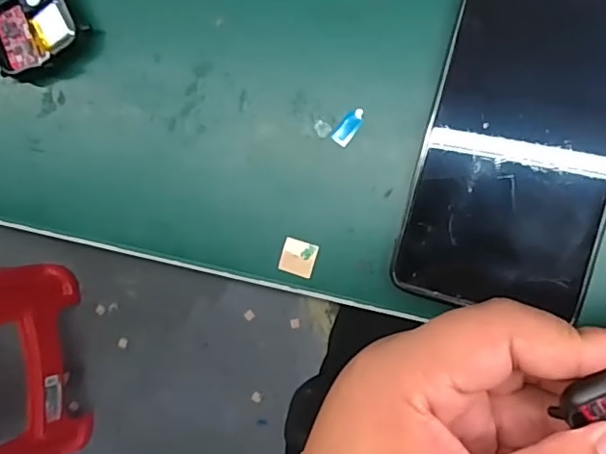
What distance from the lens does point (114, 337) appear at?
104.9 centimetres

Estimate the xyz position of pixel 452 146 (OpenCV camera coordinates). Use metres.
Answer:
(0.061, -0.033, 0.223)

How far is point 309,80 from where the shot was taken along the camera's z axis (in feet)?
0.815

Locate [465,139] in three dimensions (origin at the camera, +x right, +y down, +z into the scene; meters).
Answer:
(0.067, -0.036, 0.223)

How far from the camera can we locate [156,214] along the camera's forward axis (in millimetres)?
265

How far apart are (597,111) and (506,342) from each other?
4.64 inches

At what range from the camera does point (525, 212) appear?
0.720 ft

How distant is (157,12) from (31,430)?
851mm

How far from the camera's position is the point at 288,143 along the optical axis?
0.821ft

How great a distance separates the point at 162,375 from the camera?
1.069m

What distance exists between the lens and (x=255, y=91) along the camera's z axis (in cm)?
25.3

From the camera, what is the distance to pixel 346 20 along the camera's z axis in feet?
0.807

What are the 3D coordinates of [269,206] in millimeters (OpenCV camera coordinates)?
(-15, -10, 253)

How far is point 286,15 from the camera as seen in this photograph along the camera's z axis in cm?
25.0

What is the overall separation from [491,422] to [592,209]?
0.094 metres

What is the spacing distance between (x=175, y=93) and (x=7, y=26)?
0.087 m

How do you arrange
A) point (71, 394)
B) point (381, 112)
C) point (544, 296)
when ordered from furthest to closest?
point (71, 394)
point (381, 112)
point (544, 296)

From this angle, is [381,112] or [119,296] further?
[119,296]

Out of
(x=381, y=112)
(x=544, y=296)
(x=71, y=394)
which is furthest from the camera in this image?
(x=71, y=394)

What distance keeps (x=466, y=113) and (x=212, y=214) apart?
0.122 metres

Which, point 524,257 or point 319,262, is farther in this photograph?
point 319,262

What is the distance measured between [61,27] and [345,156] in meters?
0.146
